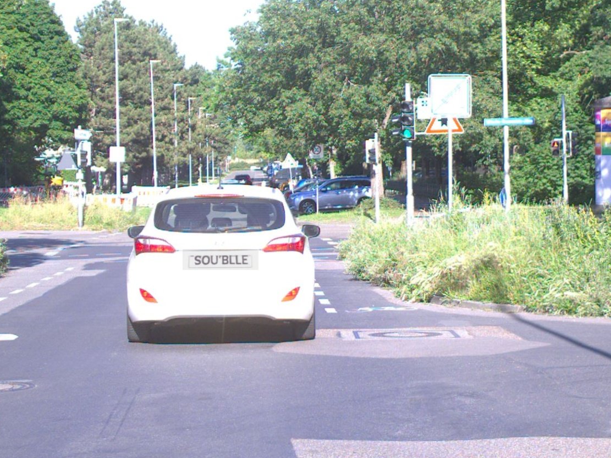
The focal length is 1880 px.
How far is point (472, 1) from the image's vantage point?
7329 centimetres

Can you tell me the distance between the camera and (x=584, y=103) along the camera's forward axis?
254 ft

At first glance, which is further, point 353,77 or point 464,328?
point 353,77

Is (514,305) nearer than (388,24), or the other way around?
(514,305)

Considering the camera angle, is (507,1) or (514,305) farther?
(507,1)

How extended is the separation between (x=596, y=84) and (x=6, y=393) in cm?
6668

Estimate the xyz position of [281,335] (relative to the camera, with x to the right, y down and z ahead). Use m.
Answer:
(-0.24, 1.05, 18.73)

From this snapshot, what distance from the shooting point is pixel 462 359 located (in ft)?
52.7

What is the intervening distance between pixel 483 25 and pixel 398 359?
190 feet

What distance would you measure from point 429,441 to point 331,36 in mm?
64125

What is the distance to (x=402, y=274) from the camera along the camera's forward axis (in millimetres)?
27709

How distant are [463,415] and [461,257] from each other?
12778 millimetres

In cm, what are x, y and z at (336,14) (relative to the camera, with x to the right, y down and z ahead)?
(119, -819, 7220)

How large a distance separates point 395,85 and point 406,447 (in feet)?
199

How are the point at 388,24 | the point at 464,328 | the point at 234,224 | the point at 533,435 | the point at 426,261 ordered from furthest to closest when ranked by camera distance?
the point at 388,24 > the point at 426,261 > the point at 464,328 > the point at 234,224 > the point at 533,435

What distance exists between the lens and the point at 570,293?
68.9ft

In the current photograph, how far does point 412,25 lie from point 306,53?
4489 mm

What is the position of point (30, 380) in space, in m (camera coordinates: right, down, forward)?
(-2.09, 1.14, 14.36)

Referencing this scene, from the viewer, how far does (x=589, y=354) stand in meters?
16.2

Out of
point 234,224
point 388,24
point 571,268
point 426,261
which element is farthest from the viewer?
point 388,24

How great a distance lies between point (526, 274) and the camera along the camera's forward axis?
71.9 feet

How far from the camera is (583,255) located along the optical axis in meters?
21.5

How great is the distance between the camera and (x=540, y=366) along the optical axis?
15.4m
